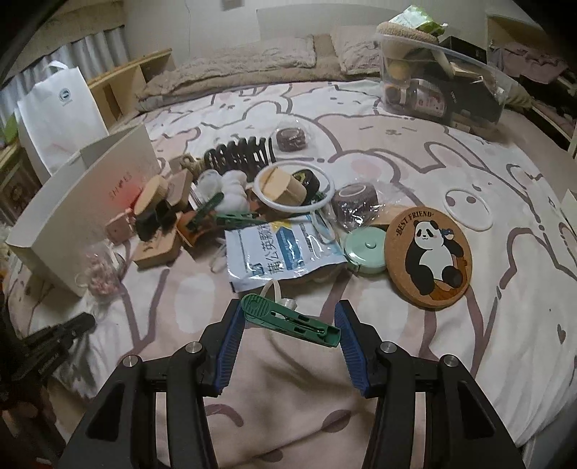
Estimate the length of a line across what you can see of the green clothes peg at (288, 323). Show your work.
True size ≈ 1.2 cm
Endpoints: (285, 334), (294, 311)
Size in pixels = √((294 - 285)² + (334 - 311)²) = 25 px
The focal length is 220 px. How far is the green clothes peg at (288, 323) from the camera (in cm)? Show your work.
Depth = focal length × true size / size in pixels = 220 × 1.2 / 25 = 10.6 cm
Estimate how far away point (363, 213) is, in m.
0.205
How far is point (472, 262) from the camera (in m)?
0.162
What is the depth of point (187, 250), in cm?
23.5
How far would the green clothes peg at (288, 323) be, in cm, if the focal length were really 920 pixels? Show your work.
Depth = focal length × true size / size in pixels = 920 × 1.2 / 25 = 44.2 cm
